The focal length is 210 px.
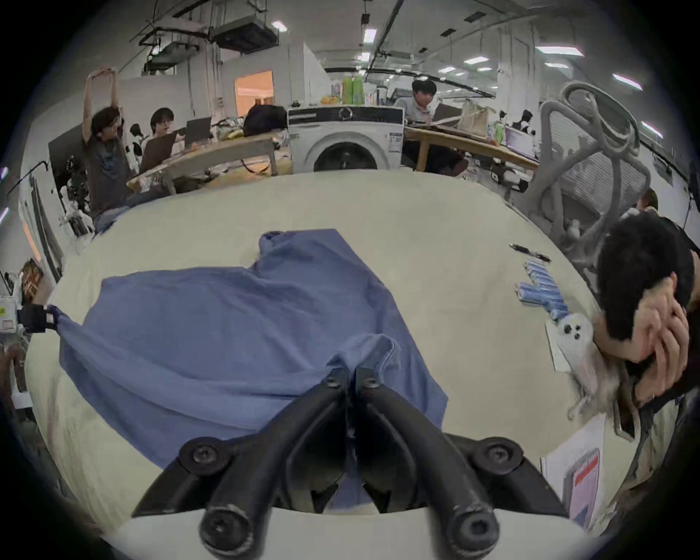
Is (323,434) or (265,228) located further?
(265,228)

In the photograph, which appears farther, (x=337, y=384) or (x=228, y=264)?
(x=228, y=264)

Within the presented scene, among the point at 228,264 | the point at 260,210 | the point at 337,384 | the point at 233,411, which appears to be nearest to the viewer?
the point at 337,384

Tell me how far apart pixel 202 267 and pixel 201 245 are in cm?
11.5

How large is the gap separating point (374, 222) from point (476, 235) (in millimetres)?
229

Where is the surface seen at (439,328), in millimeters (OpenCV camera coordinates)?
(108, 59, 233)

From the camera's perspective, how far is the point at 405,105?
1.358 metres

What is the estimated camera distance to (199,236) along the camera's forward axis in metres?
0.395

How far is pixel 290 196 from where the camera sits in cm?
53.8

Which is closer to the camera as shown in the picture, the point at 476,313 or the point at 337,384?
the point at 337,384

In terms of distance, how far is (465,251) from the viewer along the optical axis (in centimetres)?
34.7

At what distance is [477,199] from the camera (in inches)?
22.51

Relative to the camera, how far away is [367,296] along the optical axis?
0.253 m

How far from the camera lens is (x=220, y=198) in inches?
22.88

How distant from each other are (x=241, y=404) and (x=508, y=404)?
0.271 metres

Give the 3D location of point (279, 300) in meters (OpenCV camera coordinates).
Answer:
(-0.085, 0.024, 0.241)

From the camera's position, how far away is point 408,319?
0.243 m

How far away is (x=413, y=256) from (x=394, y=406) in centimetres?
29.0

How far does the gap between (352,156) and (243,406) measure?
1141 millimetres

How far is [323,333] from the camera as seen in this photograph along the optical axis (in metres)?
0.214

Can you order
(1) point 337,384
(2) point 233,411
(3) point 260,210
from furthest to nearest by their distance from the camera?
(3) point 260,210
(2) point 233,411
(1) point 337,384

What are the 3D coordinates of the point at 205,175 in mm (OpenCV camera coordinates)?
(-1194, -868, 1299)

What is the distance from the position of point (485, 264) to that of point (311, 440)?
0.378 meters
